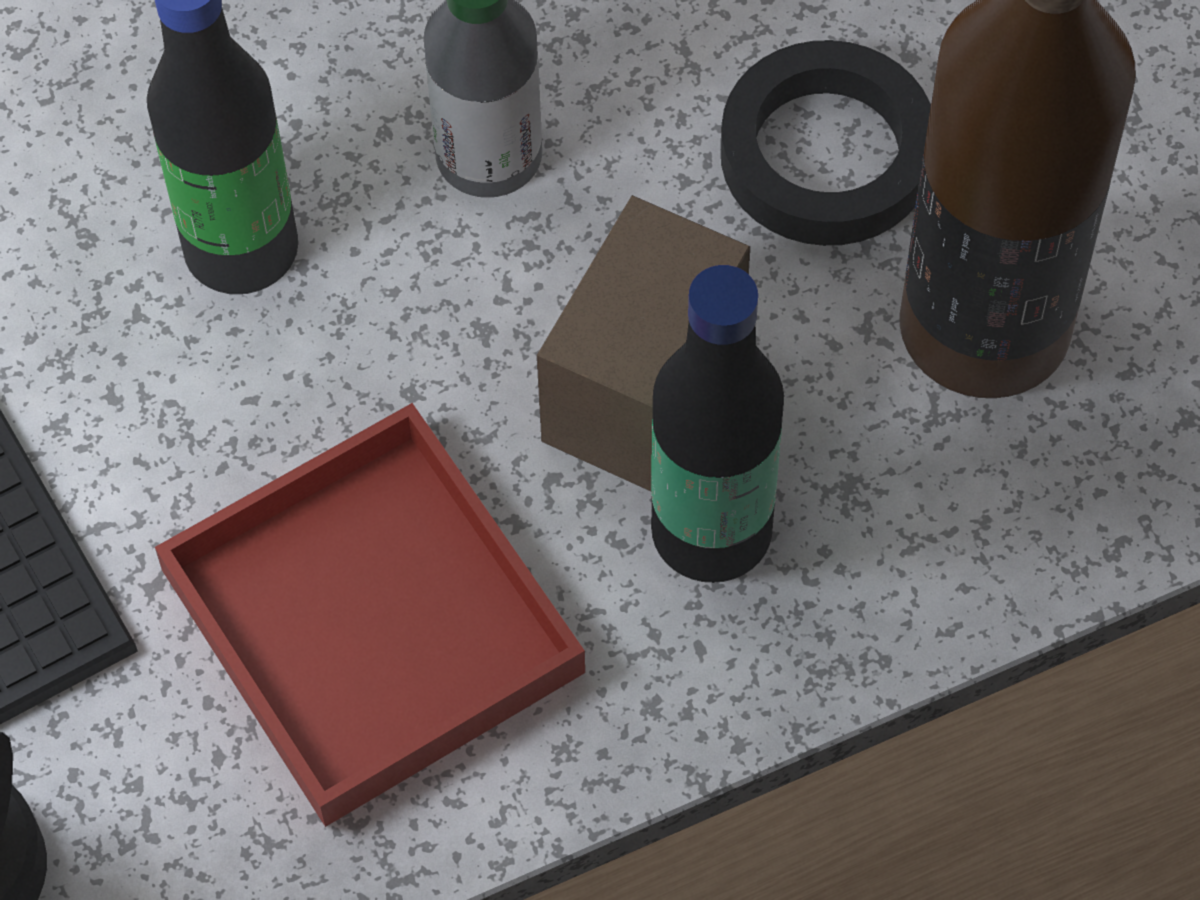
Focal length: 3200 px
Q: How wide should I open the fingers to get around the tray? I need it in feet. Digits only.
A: 0.5
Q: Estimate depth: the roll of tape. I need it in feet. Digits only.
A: 5.5
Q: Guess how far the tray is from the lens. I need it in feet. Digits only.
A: 5.1
